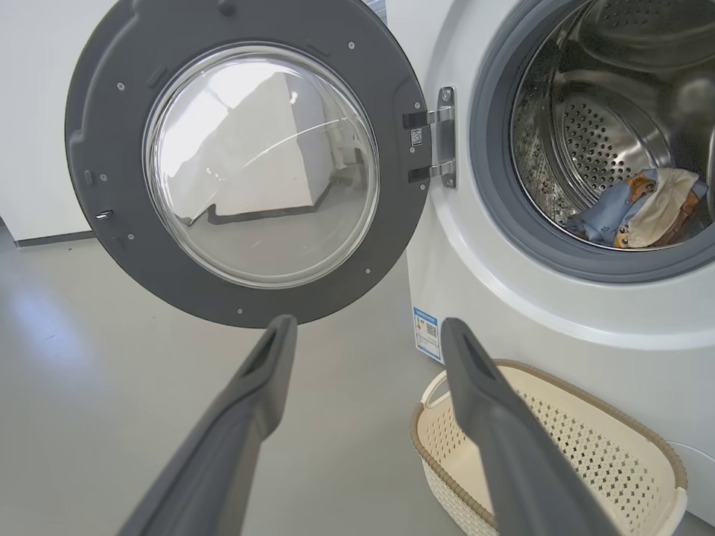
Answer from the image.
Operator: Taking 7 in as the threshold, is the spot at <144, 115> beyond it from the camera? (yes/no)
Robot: Yes.
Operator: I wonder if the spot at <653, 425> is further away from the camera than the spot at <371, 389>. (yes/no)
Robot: No.
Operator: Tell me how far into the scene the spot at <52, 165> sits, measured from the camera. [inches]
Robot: 66.5 in.
